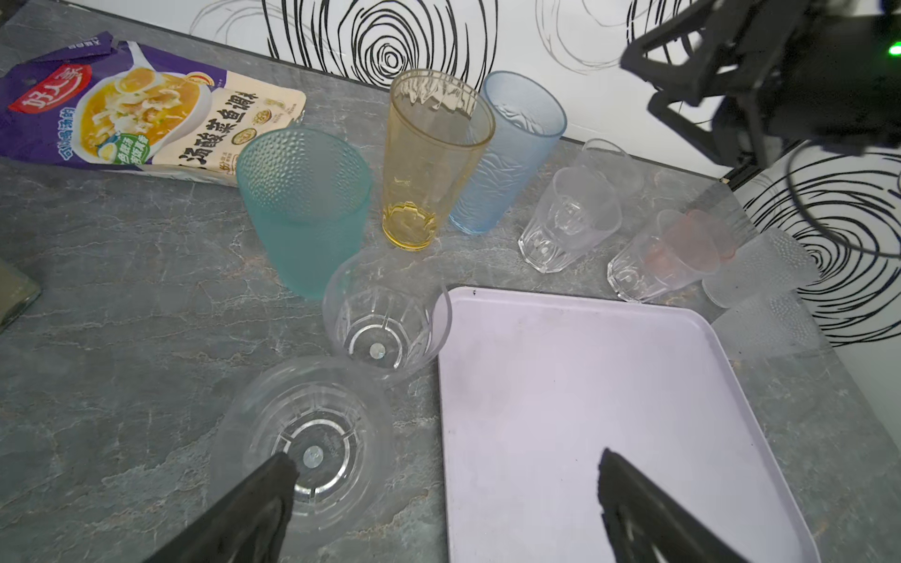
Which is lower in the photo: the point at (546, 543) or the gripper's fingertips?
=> The point at (546, 543) is lower in the photo.
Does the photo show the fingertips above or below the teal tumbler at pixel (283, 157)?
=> The fingertips appear below the teal tumbler at pixel (283, 157) in the photo.
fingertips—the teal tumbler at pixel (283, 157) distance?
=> Estimated at 209 millimetres.
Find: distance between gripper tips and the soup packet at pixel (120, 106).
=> The gap is 411 millimetres.
